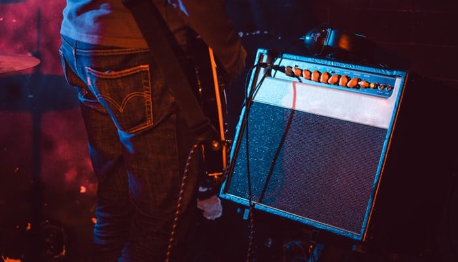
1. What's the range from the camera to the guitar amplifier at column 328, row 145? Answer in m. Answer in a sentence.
From the lens, the guitar amplifier at column 328, row 145 is about 1.53 m away.
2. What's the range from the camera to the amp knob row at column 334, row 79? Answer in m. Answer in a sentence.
From the lens, the amp knob row at column 334, row 79 is about 1.51 m away.
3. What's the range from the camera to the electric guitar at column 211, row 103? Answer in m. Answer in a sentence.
From the lens, the electric guitar at column 211, row 103 is about 1.41 m away.
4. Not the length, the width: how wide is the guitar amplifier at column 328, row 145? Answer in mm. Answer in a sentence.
The width across the guitar amplifier at column 328, row 145 works out to 499 mm.
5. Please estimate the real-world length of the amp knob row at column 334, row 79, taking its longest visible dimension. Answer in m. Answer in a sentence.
Measured end to end, the amp knob row at column 334, row 79 is approximately 0.32 m.
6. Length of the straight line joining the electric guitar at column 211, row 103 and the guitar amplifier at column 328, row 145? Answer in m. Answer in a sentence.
The electric guitar at column 211, row 103 and the guitar amplifier at column 328, row 145 sit about 0.39 m from each other.
